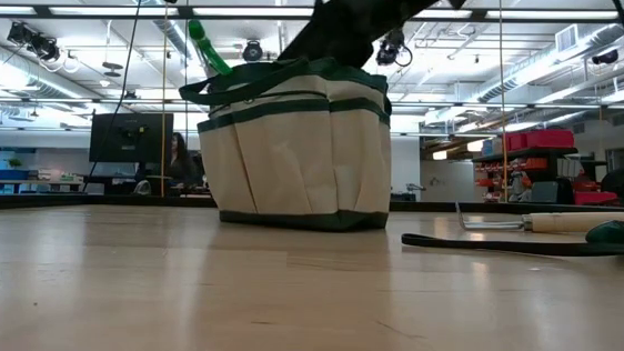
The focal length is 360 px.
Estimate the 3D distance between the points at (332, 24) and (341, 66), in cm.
8.6
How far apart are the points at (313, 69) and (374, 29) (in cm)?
8.6
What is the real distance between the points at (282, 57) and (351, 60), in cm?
14.1
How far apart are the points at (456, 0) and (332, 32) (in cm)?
14.7
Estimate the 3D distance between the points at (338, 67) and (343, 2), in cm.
12.4
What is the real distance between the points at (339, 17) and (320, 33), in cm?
2.9
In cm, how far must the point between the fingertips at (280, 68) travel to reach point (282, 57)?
2.8
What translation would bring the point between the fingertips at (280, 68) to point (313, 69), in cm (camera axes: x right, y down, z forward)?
3.9, -0.3, 2.0
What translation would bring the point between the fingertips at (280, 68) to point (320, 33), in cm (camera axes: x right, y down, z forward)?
4.2, -2.6, -4.0
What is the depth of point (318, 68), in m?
0.433
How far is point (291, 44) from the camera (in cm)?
38.1
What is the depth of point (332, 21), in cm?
35.0
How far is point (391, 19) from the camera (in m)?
0.385
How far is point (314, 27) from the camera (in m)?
0.374
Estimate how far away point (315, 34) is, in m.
0.375
